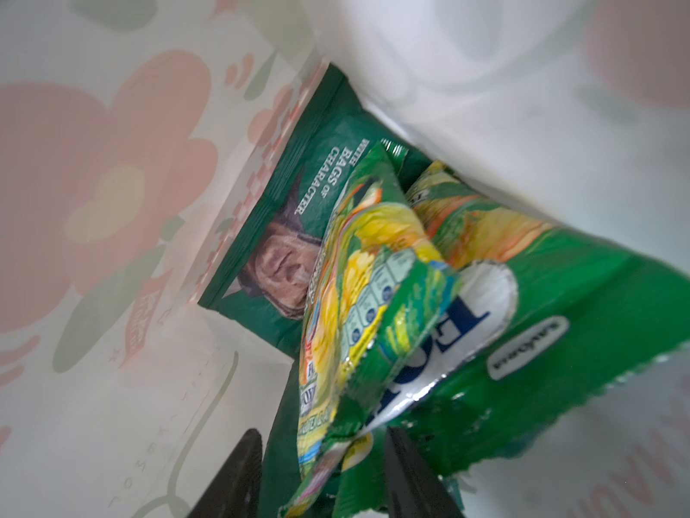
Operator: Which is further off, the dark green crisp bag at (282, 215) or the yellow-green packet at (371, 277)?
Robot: the dark green crisp bag
